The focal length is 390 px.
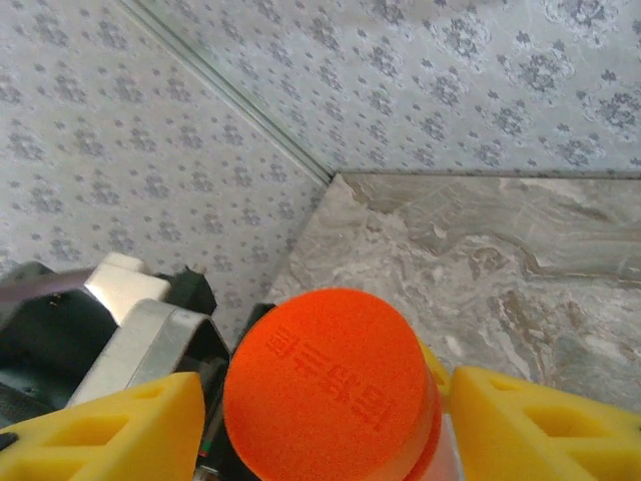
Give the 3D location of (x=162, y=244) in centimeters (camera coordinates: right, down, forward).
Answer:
(-30.7, 0.6, 75.2)

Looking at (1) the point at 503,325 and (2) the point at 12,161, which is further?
(2) the point at 12,161

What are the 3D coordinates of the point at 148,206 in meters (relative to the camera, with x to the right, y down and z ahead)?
(-0.324, -0.064, 0.728)

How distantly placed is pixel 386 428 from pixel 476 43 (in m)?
0.43

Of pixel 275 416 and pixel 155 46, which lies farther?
pixel 155 46

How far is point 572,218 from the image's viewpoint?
1.533 feet

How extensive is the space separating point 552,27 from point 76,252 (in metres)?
0.74

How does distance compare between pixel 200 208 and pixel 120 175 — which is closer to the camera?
pixel 120 175

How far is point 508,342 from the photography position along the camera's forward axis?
1.460 ft

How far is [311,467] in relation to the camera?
3.14 inches

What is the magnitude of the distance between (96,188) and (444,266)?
59.2 cm

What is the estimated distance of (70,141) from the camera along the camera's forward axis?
2.110 feet

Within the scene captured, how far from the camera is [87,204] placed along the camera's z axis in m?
0.67

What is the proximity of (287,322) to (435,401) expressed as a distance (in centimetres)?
4.2

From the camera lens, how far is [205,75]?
743mm

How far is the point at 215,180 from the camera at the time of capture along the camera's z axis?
0.80 meters

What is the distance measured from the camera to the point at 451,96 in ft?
1.62

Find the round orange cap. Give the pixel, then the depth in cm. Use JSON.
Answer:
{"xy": [331, 391], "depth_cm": 8.8}
